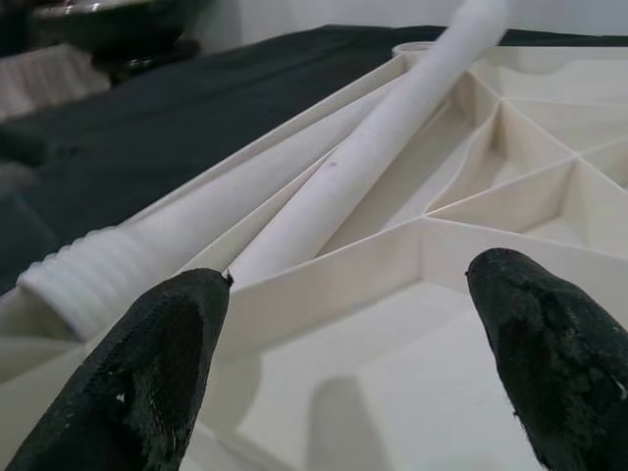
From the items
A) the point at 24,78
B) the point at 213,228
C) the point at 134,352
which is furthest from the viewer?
the point at 24,78

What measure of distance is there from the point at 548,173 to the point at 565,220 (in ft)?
0.095

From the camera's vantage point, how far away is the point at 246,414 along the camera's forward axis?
0.138 metres

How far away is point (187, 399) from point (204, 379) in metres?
0.010

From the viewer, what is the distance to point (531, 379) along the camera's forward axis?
2.96 inches

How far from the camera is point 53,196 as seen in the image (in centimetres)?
32.2

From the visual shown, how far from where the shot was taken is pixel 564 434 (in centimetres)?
6.7

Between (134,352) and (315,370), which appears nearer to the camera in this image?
(134,352)

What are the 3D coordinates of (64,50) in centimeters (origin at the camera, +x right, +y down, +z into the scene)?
(-66.5, -47.8, 104.1)

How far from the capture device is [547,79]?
1.101 ft

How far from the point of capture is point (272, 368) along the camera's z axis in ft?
0.509

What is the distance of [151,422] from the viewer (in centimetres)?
6.5

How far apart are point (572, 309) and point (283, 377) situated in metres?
0.110

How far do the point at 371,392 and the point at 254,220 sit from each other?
0.098 m

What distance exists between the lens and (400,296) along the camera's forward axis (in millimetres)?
184

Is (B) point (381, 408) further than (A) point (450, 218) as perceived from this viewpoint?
No

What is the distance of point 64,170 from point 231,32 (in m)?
0.711

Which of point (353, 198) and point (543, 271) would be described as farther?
point (353, 198)

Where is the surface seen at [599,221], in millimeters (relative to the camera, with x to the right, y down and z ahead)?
(141, -6, 199)

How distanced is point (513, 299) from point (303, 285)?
0.333 feet

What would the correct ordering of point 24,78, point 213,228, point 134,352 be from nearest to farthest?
point 134,352 < point 213,228 < point 24,78

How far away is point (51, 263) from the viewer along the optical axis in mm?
156

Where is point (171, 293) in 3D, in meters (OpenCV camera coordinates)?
(-0.029, 0.012, 0.078)
